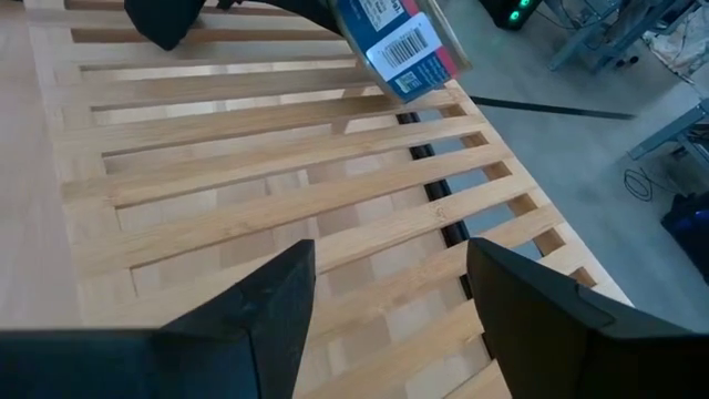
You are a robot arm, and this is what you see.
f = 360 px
Euclidean the spot at <452, 106>–the spot at <59, 39> (cm)	23.3
the spot at <419, 140>/the spot at <554, 348> farther from lens	spot at <419, 140>
depth at the spot at <59, 39> (cm)	17.6
depth reading for the spot at <305, 283> (cm)	9.0
camera depth of the spot at <452, 106> (cm)	26.1
farther item, the spot at <564, 319> vs the spot at <387, 91>	spot at <387, 91>
